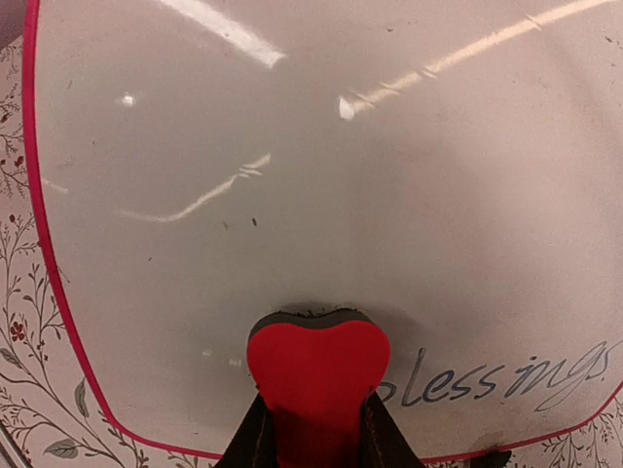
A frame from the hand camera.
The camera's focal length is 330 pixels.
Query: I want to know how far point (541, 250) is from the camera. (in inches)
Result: 4.1 inches from the camera.
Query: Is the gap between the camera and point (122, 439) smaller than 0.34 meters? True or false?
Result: true
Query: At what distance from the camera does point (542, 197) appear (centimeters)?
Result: Somewhere near 9.5 centimeters.
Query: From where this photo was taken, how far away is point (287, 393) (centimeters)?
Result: The depth is 7.9 centimeters.
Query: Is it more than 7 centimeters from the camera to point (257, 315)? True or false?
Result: true
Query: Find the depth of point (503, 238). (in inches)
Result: It's about 4.0 inches away.
